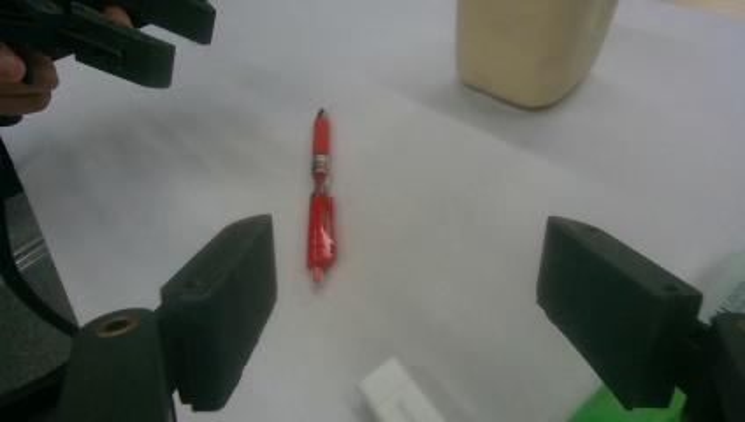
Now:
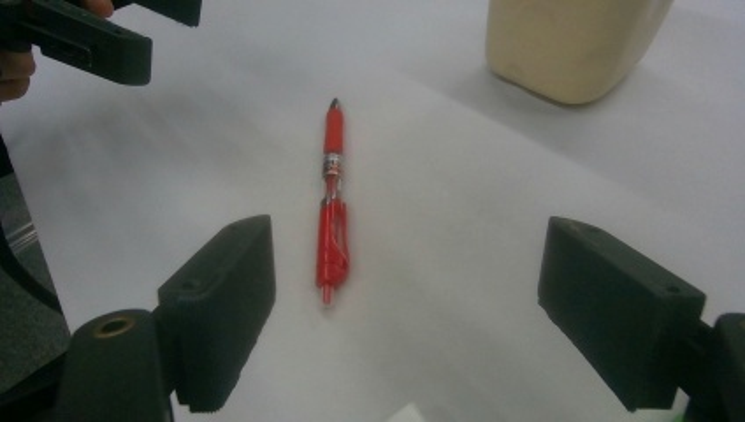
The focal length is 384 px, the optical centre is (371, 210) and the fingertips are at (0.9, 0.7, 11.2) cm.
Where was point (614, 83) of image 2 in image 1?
[569, 88]
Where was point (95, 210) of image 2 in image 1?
[105, 216]
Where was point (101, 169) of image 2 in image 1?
[111, 179]
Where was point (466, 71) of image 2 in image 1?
[439, 83]
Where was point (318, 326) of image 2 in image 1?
[310, 304]
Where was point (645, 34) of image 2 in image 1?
[590, 44]
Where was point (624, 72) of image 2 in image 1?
[577, 79]
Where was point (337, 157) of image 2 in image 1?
[324, 157]
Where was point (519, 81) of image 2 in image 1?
[486, 89]
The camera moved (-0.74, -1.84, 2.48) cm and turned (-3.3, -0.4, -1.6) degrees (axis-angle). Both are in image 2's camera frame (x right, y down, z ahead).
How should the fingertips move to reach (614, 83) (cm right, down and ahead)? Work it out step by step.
Match in image 1: (569, 88)
Lens distortion: small
With the camera's turn undone = (569, 88) rotated by (3.3, 0.4, 1.6) degrees = (580, 68)
Shift in x = 580 - 614 = -34 px
Pixels from centre = 580 - 371 = 209 px
Depth = (focal length * move right - pixels from centre * move ahead) / shift = (384 * (-0.74) - 209 * 2.48) / (-34) = (-284.16 - 518.32) / (-34) = -802.48 / (-34) = 23.6 cm
Right of the camera: about 15.1 cm
Down from the camera: about -7.9 cm
Offset = (right, down, depth) - fingertips = (15.1, -7.9, 23.6) - (0.9, 0.7, 11.2) = (14.2, -8.6, 12.4) cm
Between the fingers? no
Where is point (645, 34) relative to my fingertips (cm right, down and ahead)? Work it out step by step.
Match in image 1: (590, 44)
Lens distortion: small
With the camera's turn undone = (590, 44) rotated by (3.3, 0.4, 1.6) degrees = (605, 23)
Shift in x = 605 - 645 = -40 px
Pixels from centre = 605 - 371 = 234 px
Depth = (focal length * move right - pixels from centre * move ahead) / shift = (384 * (-0.74) - 234 * 2.48) / (-40) = (-284.16 - 580.32) / (-40) = -864.48 / (-40) = 21.6 cm
Right of the camera: about 15.6 cm
Down from the camera: about -10.1 cm
Offset = (right, down, depth) - fingertips = (15.6, -10.1, 21.6) - (0.9, 0.7, 11.2) = (14.7, -10.8, 10.4) cm
Between the fingers? no
